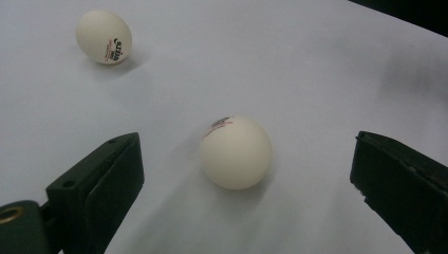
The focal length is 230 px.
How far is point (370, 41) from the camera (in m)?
0.298
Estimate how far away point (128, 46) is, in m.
0.182
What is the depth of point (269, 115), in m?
0.181
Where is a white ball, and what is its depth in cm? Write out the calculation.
Position in the image: (236, 150)
Edges: (235, 116), (235, 188)
Span in pixels = 188 - 116 = 72 px
True span ≈ 3.8 cm
Depth = focal length · true span / span in pixels = 230 · 3.8 / 72 = 12.1 cm
